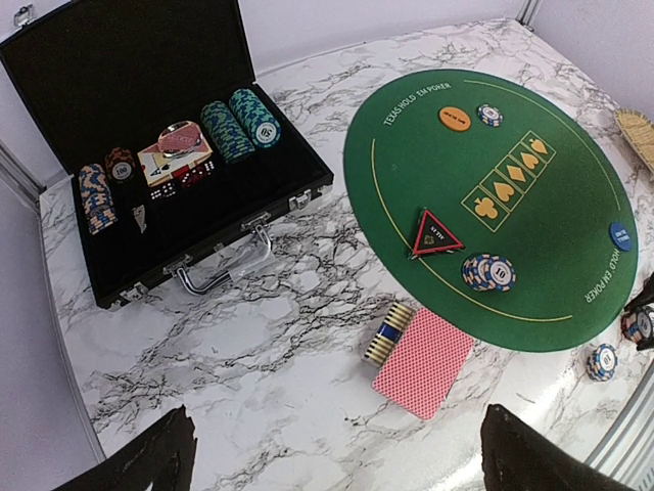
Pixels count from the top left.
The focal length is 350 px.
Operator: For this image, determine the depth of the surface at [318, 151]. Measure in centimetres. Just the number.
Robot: 43.3
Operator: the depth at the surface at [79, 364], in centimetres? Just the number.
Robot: 30.4
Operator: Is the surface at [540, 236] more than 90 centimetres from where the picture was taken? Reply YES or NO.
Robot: NO
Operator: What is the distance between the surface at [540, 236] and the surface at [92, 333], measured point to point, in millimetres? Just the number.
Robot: 557
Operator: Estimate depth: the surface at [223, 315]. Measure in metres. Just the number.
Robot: 0.339
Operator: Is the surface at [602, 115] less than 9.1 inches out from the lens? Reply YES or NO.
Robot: NO
